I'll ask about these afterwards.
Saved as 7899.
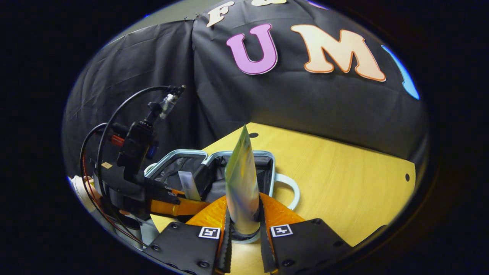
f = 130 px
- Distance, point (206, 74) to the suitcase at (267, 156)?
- 82.2 centimeters
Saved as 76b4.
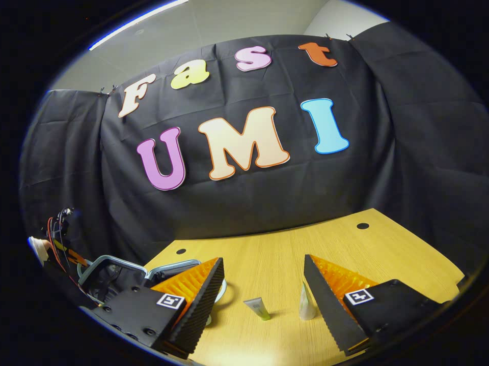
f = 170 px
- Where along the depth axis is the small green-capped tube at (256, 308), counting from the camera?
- 25.4 centimeters
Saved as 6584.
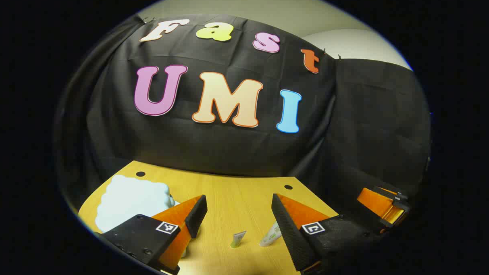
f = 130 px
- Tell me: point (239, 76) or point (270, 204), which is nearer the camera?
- point (270, 204)
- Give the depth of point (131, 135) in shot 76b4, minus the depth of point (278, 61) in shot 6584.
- 20.1 centimeters
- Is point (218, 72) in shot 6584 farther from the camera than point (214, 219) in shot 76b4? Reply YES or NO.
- NO
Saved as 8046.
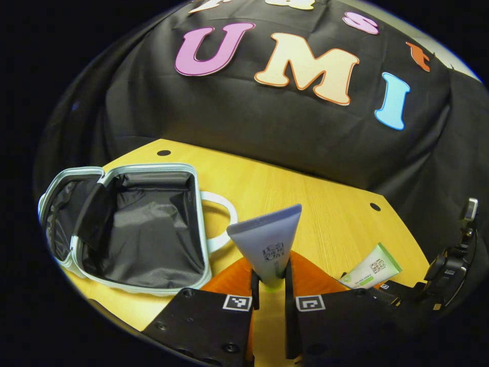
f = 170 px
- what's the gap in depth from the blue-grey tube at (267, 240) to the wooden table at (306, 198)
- 35.2 centimeters
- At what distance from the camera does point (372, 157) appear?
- 46.2 centimeters
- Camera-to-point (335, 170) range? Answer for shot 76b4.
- 68.5 centimeters
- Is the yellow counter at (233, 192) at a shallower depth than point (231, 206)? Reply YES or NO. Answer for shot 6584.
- NO
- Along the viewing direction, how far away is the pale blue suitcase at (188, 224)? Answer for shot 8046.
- 27.1 centimeters
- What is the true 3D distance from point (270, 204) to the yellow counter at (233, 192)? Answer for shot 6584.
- 17.9 centimeters
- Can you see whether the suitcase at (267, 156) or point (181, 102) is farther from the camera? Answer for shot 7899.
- point (181, 102)
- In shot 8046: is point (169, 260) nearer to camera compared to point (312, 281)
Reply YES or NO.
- NO
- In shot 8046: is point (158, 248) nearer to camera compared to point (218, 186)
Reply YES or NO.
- YES
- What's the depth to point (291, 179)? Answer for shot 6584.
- 74.8 centimeters
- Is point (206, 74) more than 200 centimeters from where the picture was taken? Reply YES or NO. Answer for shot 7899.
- NO
